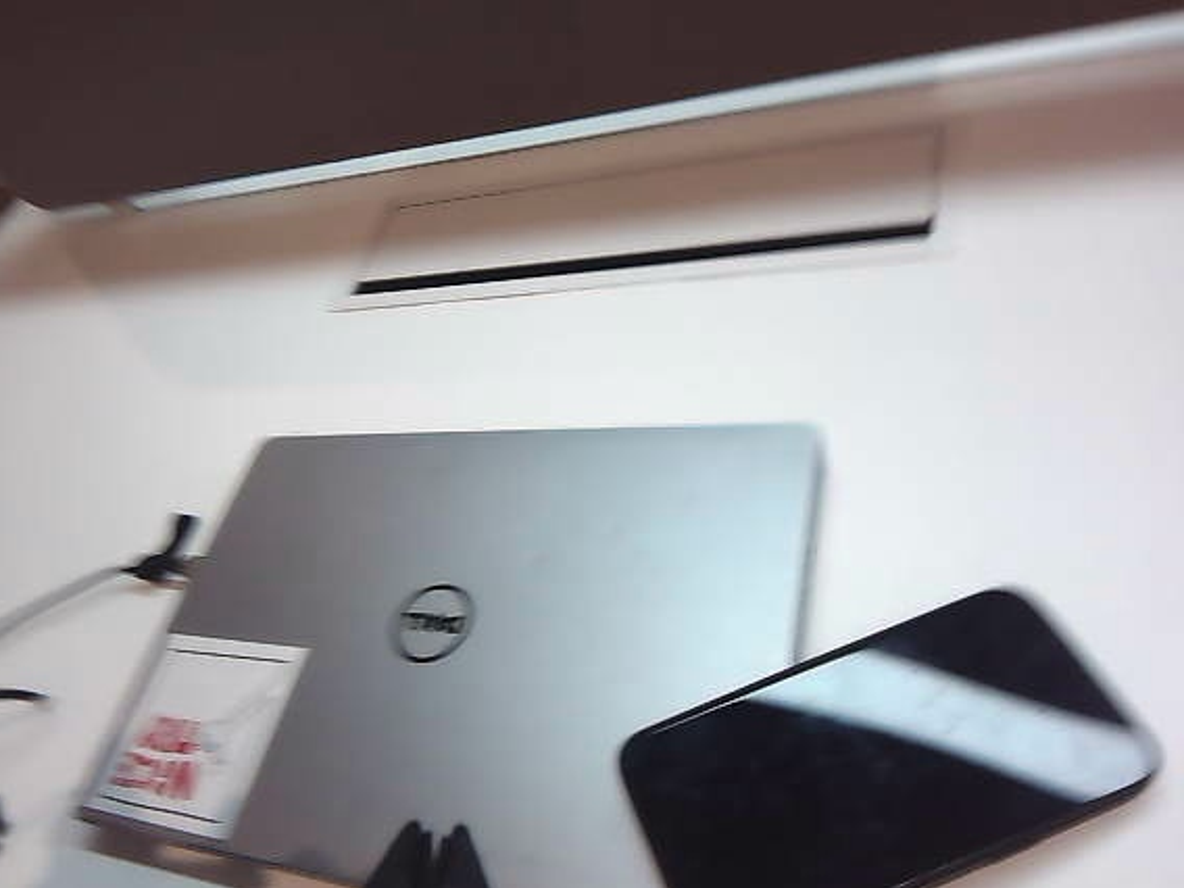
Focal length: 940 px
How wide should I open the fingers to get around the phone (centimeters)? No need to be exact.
About 8 cm.
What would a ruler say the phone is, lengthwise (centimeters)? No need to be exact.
About 16 cm.
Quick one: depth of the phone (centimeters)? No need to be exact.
About 32 cm.
